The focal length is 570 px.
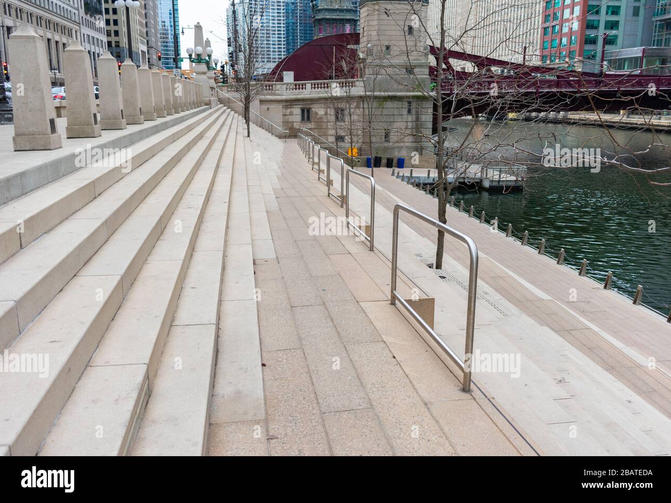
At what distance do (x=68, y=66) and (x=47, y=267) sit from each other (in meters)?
6.89

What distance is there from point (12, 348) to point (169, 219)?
4344 mm

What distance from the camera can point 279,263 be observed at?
7.91 metres

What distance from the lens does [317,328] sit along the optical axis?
18.4 feet

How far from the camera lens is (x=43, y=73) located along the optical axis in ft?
25.2

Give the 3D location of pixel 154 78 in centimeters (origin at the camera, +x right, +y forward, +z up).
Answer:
(-587, 1840, 562)

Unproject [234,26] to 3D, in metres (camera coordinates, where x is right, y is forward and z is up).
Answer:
(-5.97, 33.51, 13.29)

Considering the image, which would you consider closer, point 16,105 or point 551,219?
point 16,105

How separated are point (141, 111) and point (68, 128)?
22.9 ft

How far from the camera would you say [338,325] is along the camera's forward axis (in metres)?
5.71

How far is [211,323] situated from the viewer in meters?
4.94

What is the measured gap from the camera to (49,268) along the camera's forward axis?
164 inches

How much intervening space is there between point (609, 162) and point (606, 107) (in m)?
1.27

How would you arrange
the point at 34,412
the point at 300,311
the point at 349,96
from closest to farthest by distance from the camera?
the point at 34,412 < the point at 300,311 < the point at 349,96

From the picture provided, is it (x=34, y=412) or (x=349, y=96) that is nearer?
(x=34, y=412)

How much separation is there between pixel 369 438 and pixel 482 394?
1.12m

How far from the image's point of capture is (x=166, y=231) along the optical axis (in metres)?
7.12

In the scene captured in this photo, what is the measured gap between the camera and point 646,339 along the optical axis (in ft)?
42.0

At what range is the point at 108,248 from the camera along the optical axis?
5.54 metres

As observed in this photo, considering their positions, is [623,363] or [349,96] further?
[349,96]

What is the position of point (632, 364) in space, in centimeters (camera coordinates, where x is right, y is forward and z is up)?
(529, 1010, -201)

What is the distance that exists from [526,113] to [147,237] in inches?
317

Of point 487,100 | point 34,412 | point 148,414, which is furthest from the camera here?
point 487,100
